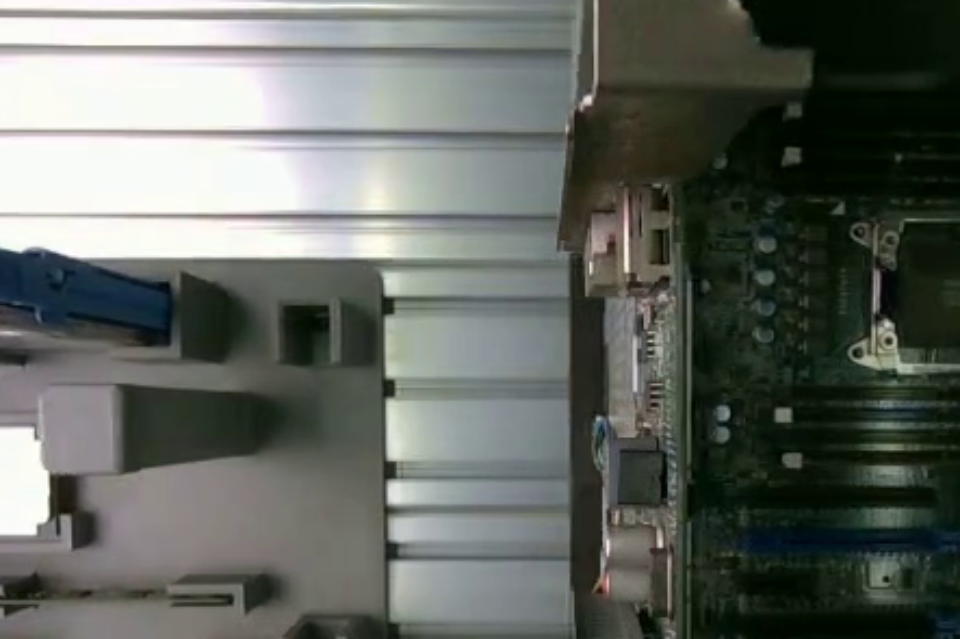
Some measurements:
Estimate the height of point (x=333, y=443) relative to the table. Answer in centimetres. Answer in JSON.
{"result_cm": 0.0}

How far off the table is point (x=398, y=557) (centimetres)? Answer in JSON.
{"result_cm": 0.0}

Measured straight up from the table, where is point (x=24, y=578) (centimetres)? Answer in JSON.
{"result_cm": 1.7}

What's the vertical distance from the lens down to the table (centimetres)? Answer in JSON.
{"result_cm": 41.2}

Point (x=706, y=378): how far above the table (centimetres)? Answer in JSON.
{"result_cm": 1.5}

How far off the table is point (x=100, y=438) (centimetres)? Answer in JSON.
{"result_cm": 14.5}

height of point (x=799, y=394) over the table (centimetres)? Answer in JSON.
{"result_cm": 1.6}

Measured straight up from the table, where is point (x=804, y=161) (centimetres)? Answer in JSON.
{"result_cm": 1.9}

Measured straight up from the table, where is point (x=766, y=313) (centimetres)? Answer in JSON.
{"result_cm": 2.1}

